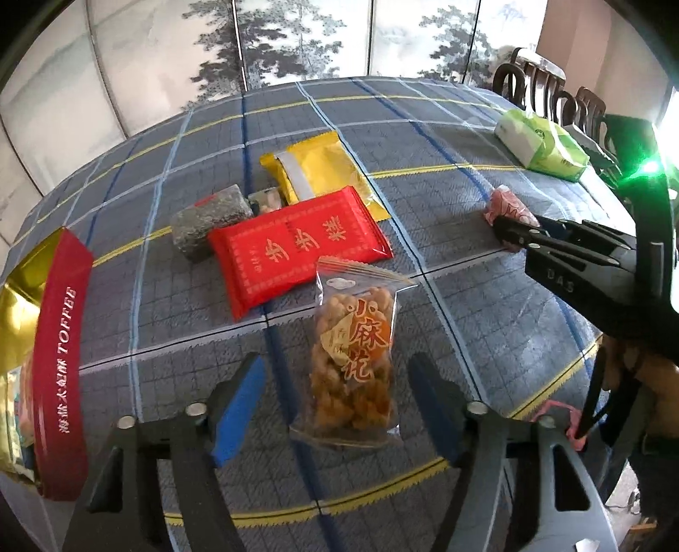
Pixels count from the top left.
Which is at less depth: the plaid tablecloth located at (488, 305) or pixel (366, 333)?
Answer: pixel (366, 333)
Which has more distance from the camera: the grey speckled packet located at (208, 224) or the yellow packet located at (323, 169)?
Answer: yellow packet
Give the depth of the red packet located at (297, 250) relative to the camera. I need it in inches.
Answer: 6.1
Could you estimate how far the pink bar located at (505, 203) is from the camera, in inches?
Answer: 6.6
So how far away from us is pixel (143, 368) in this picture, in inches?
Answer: 5.1
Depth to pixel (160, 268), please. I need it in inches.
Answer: 6.6
